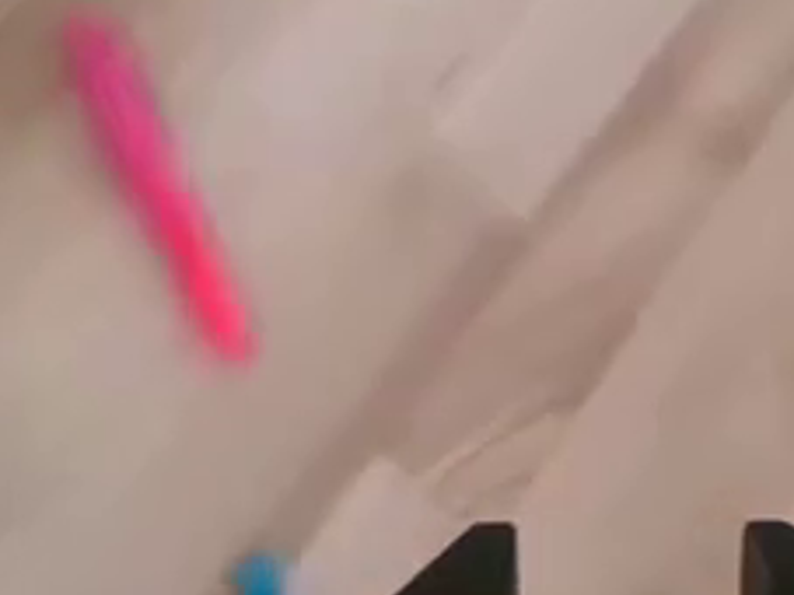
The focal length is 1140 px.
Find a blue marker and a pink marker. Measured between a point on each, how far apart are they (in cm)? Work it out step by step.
Blue marker: pixel (257, 572), depth ≈ 29.3 cm
Pink marker: pixel (99, 61), depth ≈ 26.8 cm
Difference in the image plane ≈ 12.9 cm
Depth difference = 29.3 - 26.8 = 2.5 cm
Total distance = √(difference in the image plane² + depth difference²) = √(12.9² + 2.5²) = 13.1 cm
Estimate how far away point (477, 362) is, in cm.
33.3
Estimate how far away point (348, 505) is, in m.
0.31
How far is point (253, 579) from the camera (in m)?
0.29
